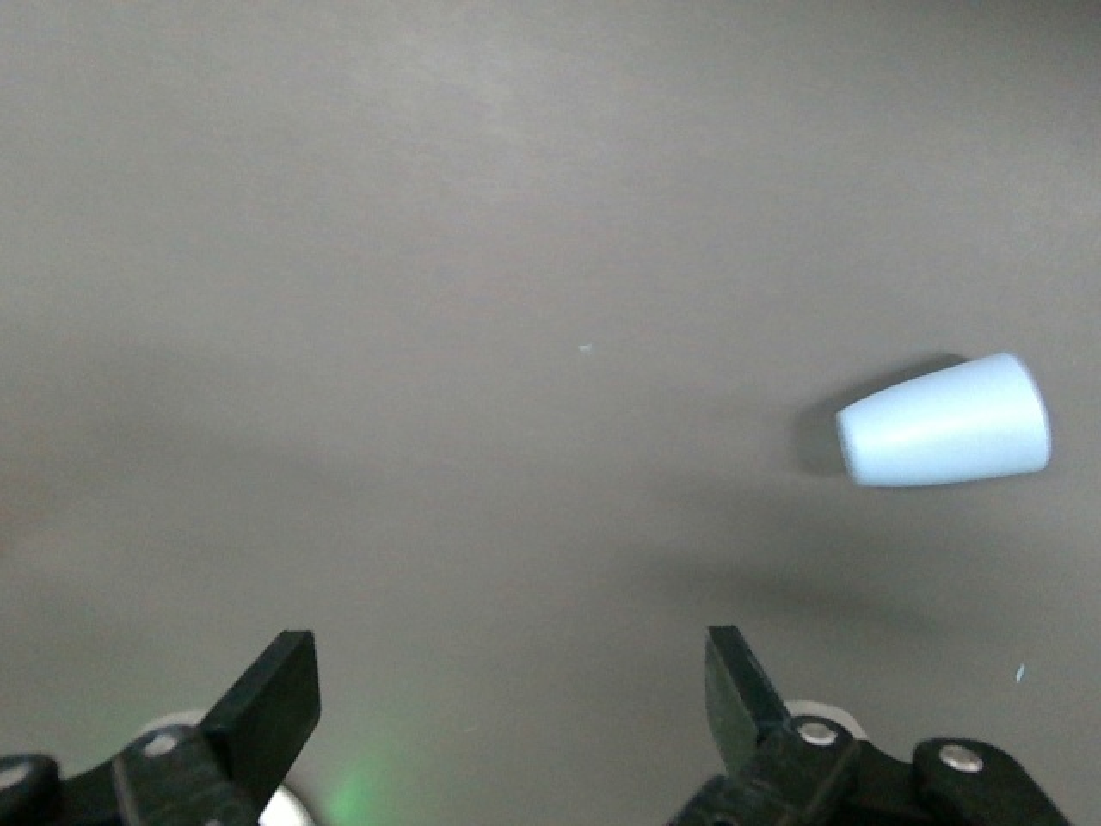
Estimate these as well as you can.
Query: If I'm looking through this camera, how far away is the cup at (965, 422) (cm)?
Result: 39.7 cm.
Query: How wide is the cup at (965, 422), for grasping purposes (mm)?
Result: 69 mm.
